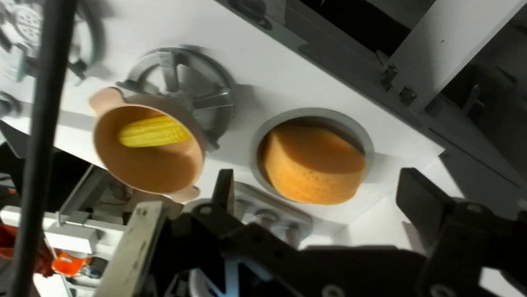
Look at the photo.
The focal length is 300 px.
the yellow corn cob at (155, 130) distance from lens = 32.1 cm
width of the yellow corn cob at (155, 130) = 3.2 cm
